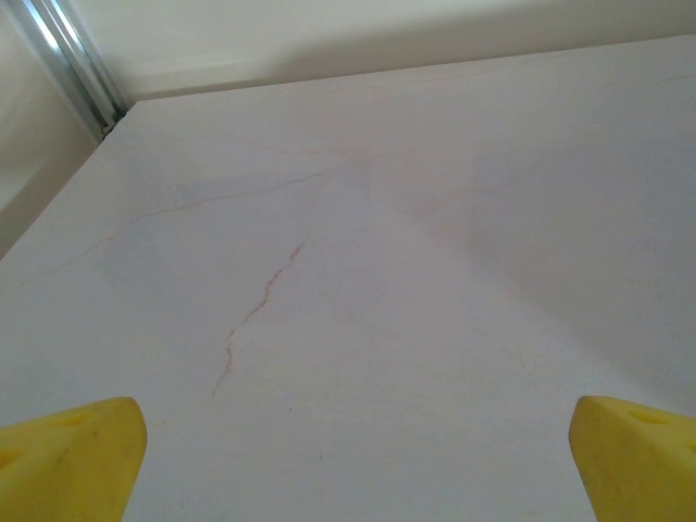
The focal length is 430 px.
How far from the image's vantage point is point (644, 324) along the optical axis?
0.635ft

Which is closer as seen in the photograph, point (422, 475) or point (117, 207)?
point (422, 475)

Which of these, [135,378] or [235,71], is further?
[235,71]

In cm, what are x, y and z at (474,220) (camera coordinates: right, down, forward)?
(7.5, -2.4, 25.5)

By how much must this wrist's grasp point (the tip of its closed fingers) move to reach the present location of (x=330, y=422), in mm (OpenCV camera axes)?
(-10, 36, 92)

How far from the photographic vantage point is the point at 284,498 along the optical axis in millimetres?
168

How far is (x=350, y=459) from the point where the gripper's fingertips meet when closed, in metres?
0.09

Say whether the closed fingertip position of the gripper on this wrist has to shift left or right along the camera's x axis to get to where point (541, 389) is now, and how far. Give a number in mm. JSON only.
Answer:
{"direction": "right", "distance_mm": 81}

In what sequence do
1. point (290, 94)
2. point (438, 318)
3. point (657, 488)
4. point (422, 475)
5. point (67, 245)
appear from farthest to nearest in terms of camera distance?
point (290, 94), point (67, 245), point (438, 318), point (422, 475), point (657, 488)

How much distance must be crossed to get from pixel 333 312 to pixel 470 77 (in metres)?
0.27

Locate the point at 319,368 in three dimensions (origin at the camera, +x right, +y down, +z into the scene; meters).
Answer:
(-0.014, 0.052, 0.205)

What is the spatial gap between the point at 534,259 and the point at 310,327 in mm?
125

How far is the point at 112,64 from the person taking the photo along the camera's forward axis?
0.44 metres

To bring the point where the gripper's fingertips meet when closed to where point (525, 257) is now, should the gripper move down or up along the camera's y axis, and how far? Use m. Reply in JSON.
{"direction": "up", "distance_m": 0.037}

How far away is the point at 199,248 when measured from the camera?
276mm

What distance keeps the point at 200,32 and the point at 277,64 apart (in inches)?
3.07

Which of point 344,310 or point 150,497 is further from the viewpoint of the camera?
point 344,310

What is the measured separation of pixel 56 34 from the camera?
40.4cm

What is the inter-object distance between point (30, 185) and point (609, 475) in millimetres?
462

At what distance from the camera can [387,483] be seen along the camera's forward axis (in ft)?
0.54

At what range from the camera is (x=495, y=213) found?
0.843 ft

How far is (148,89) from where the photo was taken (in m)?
0.46

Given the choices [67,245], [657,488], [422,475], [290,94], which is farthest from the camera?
[290,94]

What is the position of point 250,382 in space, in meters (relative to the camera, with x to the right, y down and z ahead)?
(-0.047, 0.059, 0.205)

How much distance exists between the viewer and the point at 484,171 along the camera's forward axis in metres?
0.29

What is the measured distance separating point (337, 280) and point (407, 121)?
0.550 ft

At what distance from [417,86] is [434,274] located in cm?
21.9
